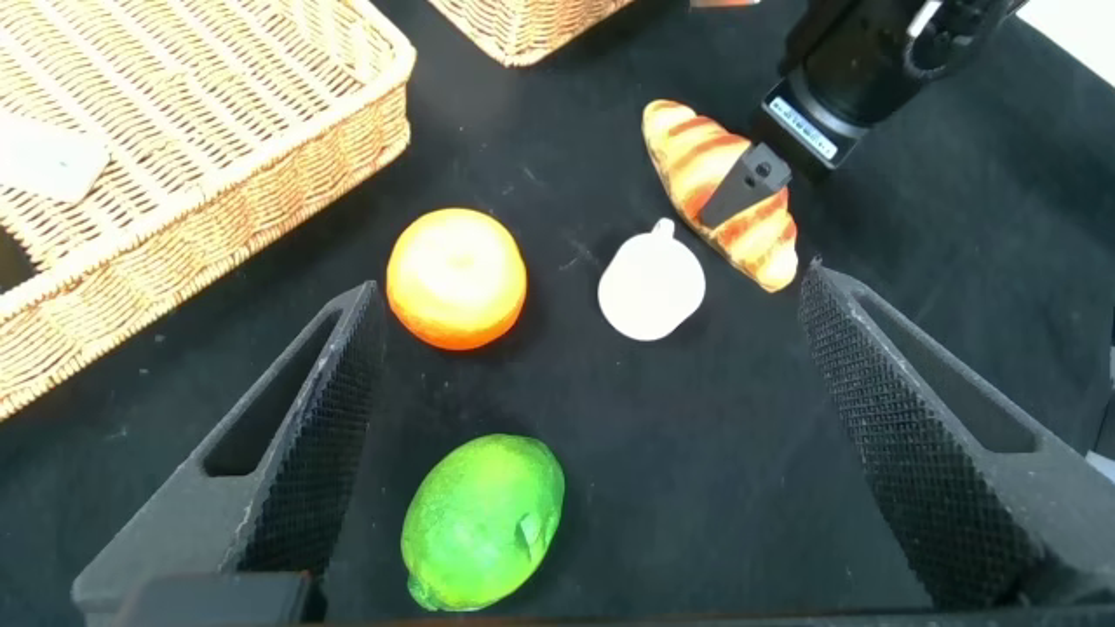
### Which of the croissant or the green fruit seen at (485,505) could a straight wire from the camera reach only using the longer length?
the croissant

### Cutting a strip off one side of this photo to lose the green fruit seen at (485,505) but keep the croissant, which side should I cut, right or left?
left

### If the green fruit seen at (485,505) were packed so it is in the same image column as the croissant, would that mean pushing it left?
no

### If an ultrasonic sensor beside the lens pinged both, which echo would return last: the croissant or the green fruit seen at (485,505)?
the croissant

